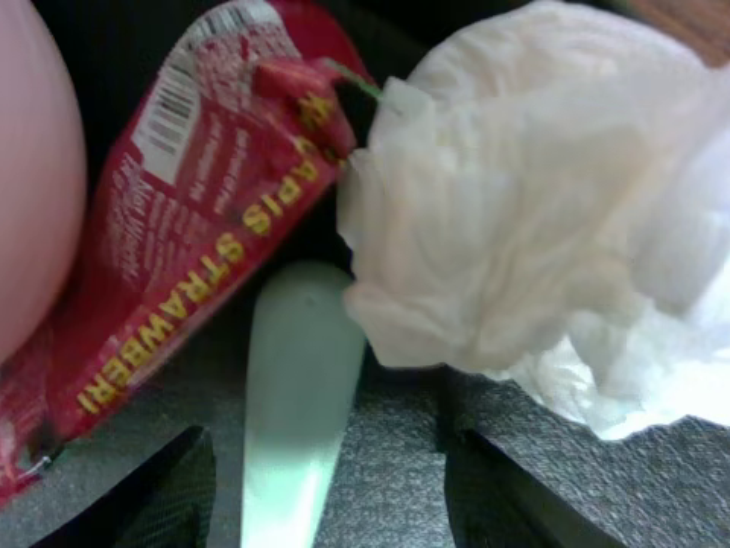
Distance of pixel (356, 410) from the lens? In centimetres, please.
10.5
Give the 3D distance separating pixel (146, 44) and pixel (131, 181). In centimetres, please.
4.2
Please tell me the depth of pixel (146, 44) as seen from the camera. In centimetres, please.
9.1
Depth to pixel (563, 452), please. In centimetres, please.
10.6
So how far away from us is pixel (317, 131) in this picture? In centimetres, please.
5.3
